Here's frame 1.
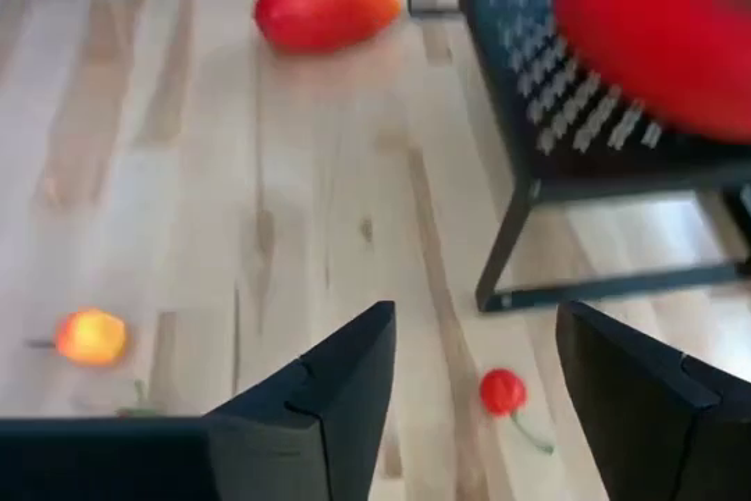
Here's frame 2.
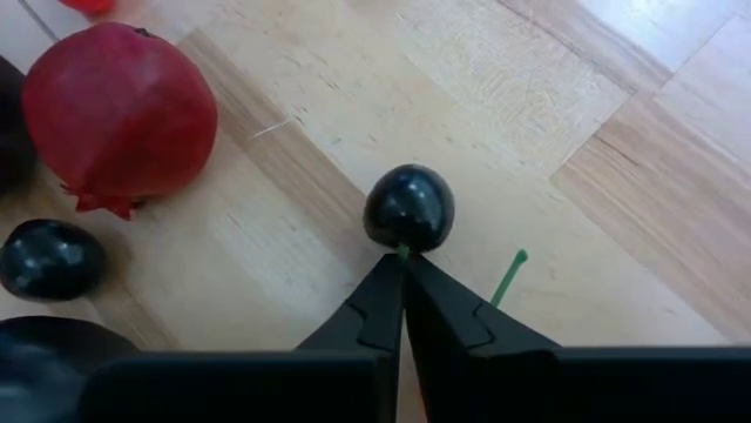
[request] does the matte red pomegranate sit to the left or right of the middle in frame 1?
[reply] right
